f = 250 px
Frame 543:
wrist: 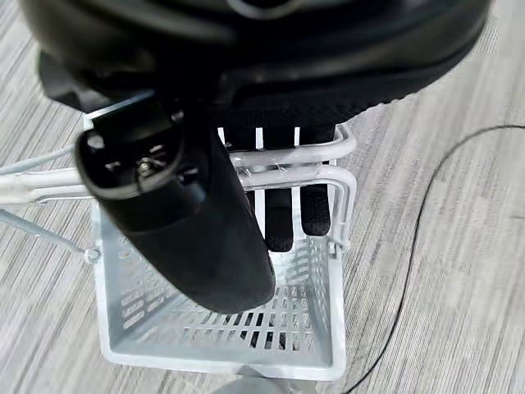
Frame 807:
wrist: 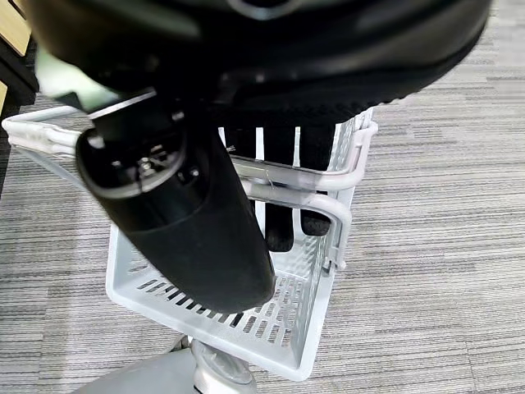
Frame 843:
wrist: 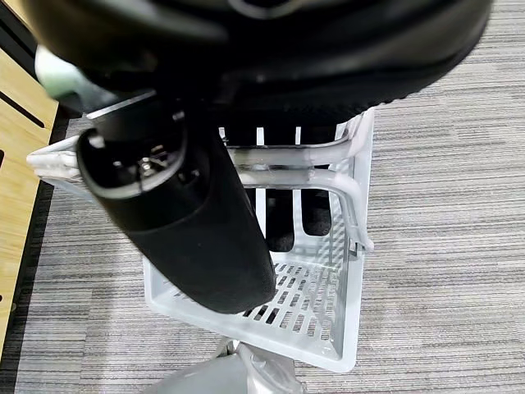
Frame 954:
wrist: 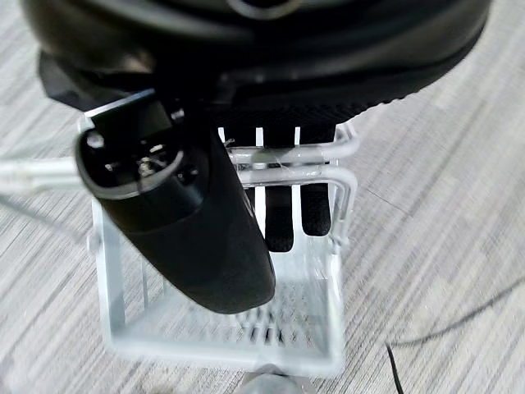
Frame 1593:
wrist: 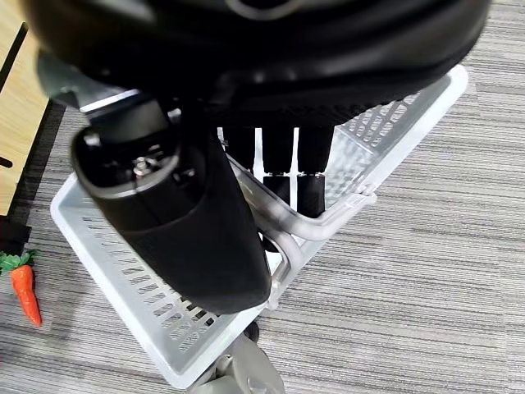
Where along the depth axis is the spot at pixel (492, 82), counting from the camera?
approximately 64.7 centimeters

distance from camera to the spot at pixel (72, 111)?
approximately 69.1 centimeters

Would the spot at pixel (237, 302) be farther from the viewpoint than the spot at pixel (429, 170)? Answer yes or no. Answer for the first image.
no

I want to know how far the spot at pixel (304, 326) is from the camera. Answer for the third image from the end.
approximately 28.8 centimeters

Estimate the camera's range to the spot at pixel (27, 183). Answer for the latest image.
approximately 63.7 centimeters

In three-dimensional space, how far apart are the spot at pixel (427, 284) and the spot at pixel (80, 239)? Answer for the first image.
approximately 90.2 centimeters

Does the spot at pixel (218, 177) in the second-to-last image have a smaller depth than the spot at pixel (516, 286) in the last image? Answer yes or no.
yes

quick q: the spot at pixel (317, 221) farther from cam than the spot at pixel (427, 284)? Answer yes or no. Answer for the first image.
no

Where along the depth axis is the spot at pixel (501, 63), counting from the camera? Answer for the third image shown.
approximately 74.6 centimeters

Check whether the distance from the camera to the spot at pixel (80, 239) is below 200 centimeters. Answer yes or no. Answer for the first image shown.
yes

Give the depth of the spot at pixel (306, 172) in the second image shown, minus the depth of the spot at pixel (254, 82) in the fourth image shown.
4.8 centimeters

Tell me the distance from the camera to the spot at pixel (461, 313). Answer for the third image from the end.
approximately 55.0 centimeters

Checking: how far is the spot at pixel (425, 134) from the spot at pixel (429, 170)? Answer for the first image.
approximately 9.7 centimeters

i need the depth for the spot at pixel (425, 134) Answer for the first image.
approximately 66.8 centimeters

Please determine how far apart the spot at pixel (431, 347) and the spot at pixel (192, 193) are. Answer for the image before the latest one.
approximately 69.1 centimeters

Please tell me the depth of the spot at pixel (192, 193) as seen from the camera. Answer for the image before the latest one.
approximately 5.6 centimeters

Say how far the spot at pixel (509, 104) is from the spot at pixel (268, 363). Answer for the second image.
approximately 102.5 centimeters

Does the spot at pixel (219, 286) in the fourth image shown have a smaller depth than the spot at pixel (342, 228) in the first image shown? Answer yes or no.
yes

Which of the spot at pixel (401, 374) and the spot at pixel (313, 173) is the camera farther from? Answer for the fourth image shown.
the spot at pixel (401, 374)

